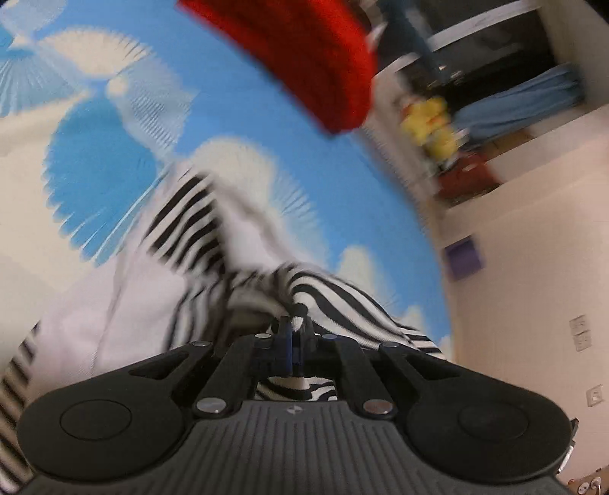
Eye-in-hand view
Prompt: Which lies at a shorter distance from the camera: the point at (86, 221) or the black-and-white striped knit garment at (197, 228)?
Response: The point at (86, 221) is nearer the lens.

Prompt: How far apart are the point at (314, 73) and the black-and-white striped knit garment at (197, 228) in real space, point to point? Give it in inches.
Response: They're about 20.0 in apart.

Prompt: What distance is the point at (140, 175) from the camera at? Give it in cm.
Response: 24.8 cm from the camera.

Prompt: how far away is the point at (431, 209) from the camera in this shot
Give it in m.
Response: Roughly 1.448 m.

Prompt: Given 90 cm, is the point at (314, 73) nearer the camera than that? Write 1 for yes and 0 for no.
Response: 1

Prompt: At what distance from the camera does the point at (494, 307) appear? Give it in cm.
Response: 121.9 cm, roughly.

